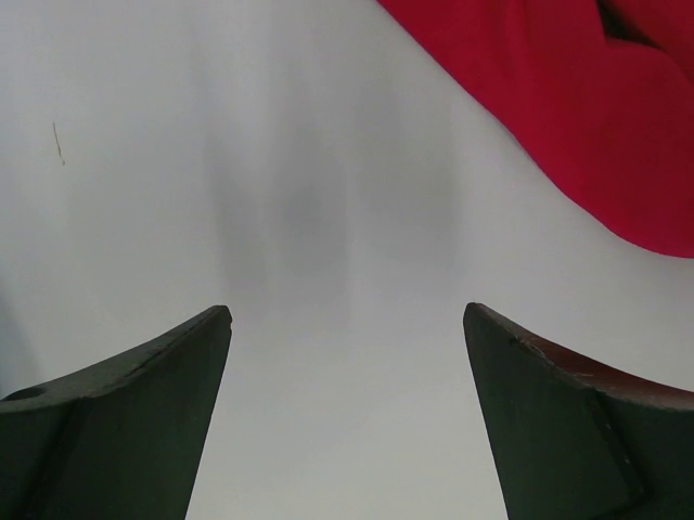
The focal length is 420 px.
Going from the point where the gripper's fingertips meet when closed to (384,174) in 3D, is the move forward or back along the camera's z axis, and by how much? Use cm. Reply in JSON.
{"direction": "forward", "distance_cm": 10.3}

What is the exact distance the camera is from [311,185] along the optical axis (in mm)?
254

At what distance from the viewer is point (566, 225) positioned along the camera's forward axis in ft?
0.841

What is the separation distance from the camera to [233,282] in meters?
0.265

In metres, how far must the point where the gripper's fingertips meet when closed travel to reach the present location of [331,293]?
0.116

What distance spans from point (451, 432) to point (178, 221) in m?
0.222

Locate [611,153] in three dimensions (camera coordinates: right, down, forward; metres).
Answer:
(0.148, -0.063, 0.238)

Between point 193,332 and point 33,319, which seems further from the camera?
point 33,319

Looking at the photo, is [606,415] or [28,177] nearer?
[606,415]

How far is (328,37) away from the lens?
24.1 cm

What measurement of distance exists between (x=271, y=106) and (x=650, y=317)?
0.268m

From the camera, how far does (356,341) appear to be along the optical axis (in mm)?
270

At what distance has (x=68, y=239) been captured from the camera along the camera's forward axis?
0.262 meters

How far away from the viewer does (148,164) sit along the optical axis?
0.832 feet

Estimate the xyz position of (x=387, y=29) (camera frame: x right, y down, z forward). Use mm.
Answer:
(21, -133, 240)

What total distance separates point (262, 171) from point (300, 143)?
0.028 metres

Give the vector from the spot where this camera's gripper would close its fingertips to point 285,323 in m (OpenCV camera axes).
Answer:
(-0.039, 0.020, 0.119)

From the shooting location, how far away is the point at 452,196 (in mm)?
254

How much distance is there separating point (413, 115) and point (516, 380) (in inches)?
7.25

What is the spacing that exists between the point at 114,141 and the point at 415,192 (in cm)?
18.3

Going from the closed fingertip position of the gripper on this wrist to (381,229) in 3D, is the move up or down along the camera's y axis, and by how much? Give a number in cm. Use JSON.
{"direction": "up", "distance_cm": 3.9}

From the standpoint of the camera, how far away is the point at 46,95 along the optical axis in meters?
0.248

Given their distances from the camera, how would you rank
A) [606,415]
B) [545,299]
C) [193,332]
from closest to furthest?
[606,415], [193,332], [545,299]

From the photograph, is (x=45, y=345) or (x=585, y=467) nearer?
(x=585, y=467)

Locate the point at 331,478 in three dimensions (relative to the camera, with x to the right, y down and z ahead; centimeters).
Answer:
(-1.3, 14.6, 28.7)

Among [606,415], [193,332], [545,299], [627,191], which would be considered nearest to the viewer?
[606,415]

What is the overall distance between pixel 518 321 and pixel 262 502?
21.2 cm
